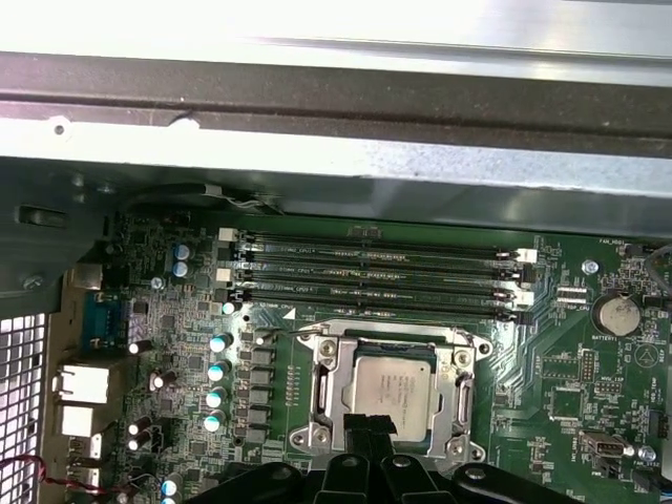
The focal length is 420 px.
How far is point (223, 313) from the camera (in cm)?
22.1
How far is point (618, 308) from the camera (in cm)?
20.9
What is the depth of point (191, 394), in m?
0.223
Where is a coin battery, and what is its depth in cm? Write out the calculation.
Position in the image: (616, 311)
Edges: (616, 292), (616, 336)
Apparent size = 336 - 292 = 44 px
True size ≈ 2.2 cm
Depth = focal length × true size / apparent size = 420 × 2.2 / 44 = 21.0 cm
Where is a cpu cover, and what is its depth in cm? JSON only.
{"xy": [323, 390], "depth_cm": 21.5}
